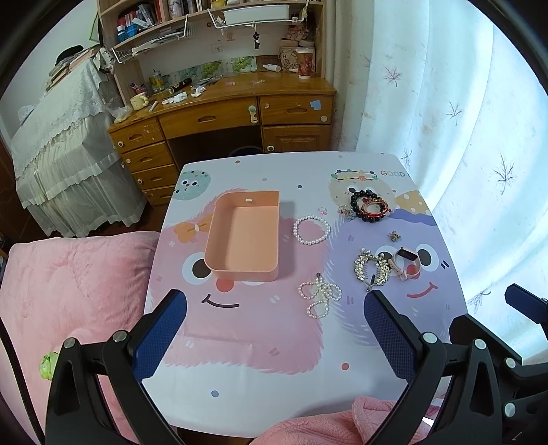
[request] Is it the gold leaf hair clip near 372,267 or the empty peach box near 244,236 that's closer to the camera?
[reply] The gold leaf hair clip is in front.
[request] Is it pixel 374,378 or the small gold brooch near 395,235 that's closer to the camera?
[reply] Pixel 374,378 is in front.
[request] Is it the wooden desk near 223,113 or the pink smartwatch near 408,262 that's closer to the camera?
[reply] The pink smartwatch is in front.
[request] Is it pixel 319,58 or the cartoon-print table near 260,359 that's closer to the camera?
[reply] The cartoon-print table near 260,359 is in front.
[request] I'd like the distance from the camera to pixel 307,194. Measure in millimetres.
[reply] Depth: 476 millimetres.
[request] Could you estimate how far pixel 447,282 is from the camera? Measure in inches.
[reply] Depth: 12.6 inches.
